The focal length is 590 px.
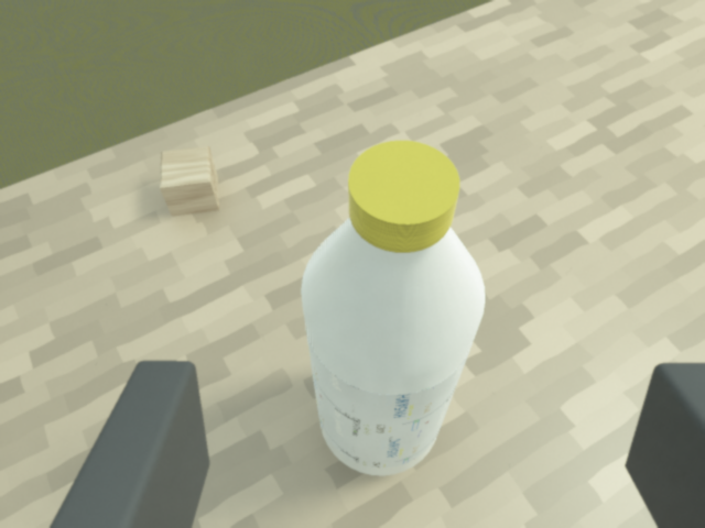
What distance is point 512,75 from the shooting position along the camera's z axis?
18.24 inches

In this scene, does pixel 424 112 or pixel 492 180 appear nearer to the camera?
pixel 492 180

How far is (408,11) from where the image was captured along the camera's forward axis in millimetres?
1635

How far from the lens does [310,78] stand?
46.2cm

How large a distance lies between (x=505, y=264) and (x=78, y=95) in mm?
1392

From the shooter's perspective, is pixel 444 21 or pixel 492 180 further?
pixel 444 21

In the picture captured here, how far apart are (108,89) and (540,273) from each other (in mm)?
1385

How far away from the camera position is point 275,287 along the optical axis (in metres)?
0.355

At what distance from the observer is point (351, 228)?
6.91 inches

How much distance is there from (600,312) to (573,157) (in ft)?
0.410

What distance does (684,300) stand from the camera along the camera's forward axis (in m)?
0.349

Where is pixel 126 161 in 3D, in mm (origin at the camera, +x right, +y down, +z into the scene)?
(-160, -73, 413)

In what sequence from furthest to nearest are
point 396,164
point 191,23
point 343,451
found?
point 191,23 > point 343,451 > point 396,164

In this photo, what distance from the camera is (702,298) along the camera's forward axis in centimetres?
35.0

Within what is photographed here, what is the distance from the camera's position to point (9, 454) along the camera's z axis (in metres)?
0.300

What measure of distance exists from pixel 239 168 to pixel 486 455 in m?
0.247

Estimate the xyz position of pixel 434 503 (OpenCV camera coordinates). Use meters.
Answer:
(0.040, 0.117, 0.286)
